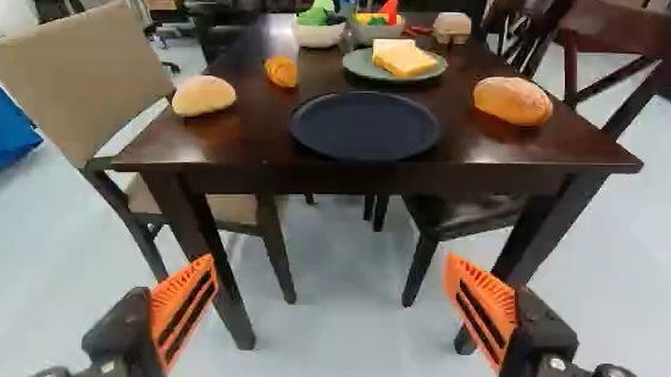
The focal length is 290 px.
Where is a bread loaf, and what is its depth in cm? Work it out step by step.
Position in the image: (513, 101)
Edges: (477, 84), (549, 115)
Size in the image = sqrt((549 - 477)^2 + (115 - 84)^2) = 78 px
Real size ≈ 13.2 cm
Depth = focal length * real size / size in the image = 290 * 13.2 / 78 = 49.1 cm
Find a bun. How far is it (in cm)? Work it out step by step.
Position in the image: (205, 96)
Edges: (171, 101), (233, 88)
Size in the image = sqrt((233 - 171)^2 + (101 - 88)^2) = 63 px
Real size ≈ 11.1 cm
Depth = focal length * real size / size in the image = 290 * 11.1 / 63 = 51.1 cm
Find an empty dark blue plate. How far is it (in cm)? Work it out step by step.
Position in the image: (366, 127)
Edges: (289, 126), (441, 126)
Size in the image = 441 - 289 = 152 px
Real size ≈ 24.5 cm
Depth = focal length * real size / size in the image = 290 * 24.5 / 152 = 46.7 cm
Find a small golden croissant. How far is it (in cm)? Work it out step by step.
Position in the image: (279, 71)
Edges: (265, 72), (298, 72)
Size in the image = 298 - 265 = 33 px
Real size ≈ 7.5 cm
Depth = focal length * real size / size in the image = 290 * 7.5 / 33 = 65.9 cm
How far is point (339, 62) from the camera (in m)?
0.77
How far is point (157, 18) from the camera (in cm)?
347.2
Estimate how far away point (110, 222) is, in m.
1.32
